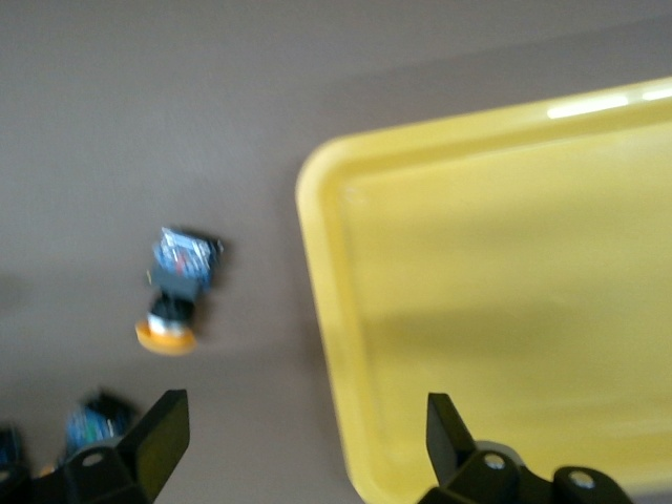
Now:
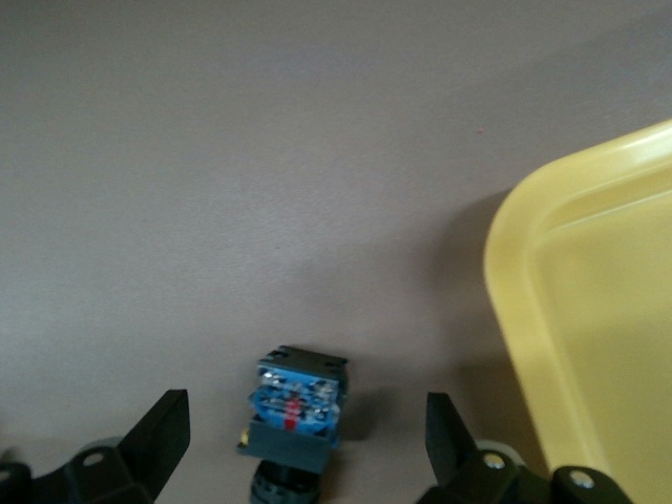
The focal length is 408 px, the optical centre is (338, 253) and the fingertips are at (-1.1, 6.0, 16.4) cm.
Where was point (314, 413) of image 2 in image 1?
[194, 267]
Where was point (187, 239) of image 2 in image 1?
[124, 150]
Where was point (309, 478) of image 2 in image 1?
[187, 305]
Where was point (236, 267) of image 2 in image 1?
[156, 170]
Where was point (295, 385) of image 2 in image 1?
[183, 248]
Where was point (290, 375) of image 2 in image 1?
[181, 240]
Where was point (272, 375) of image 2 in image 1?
[170, 239]
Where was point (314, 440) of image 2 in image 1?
[192, 283]
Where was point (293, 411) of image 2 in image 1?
[181, 264]
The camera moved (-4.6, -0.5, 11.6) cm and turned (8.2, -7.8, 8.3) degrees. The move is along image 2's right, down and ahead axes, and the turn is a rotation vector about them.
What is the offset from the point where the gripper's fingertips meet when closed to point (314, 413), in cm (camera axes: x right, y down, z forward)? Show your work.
Same point in image 1: (194, 267)
Lens distortion: small
With the camera's turn undone = (194, 267) rotated by (-8.2, 7.8, -8.3) degrees = (259, 341)
Parallax in y = 341 − 413 = -72 px
Pixels from centre = 341 − 253 = 88 px
Depth = (focal length × move down − pixels from centre × move ahead) ÷ parallax = (408 × (-0.5) − 88 × 11.6) ÷ (-72) = (-204 − 1020.8) ÷ (-72) = -1224.8 ÷ (-72) = 17.0 cm
Right of the camera = (x − centre x) × depth ÷ focal length = (314 − 338) × 17.0 ÷ 408 = -1.0 cm
Down from the camera = (y − centre y) × depth ÷ focal length = (413 − 253) × 17.0 ÷ 408 = 6.7 cm
From the fingertips = (right, down, depth) − fingertips = (-1.0, 6.7, 17.0) − (-1.1, 6.0, 16.4) = (0.1, 0.7, 0.6) cm
Would the fingertips close on that exact spot? yes
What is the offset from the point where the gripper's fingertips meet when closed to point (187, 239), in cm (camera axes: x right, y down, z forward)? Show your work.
Same point in image 1: (124, 150)
Lens distortion: small
With the camera's turn undone = (124, 150) rotated by (-8.2, 7.8, -8.3) degrees = (186, 240)
Parallax in x = 186 − 187 = -1 px, too small to triangulate
Estimated depth ≈ 19.7 cm
Right of the camera = (x − centre x) × depth ÷ focal length = (187 − 338) × 19.7 ÷ 408 = -7.3 cm
Down from the camera = (y − centre y) × depth ÷ focal length = (239 − 253) × 19.7 ÷ 408 = -0.7 cm
From the fingertips = (right, down, depth) − fingertips = (-7.3, -0.7, 19.7) − (-1.1, 6.0, 16.4) = (-6.2, -6.7, 3.3) cm
Would the fingertips close on that exact spot? no
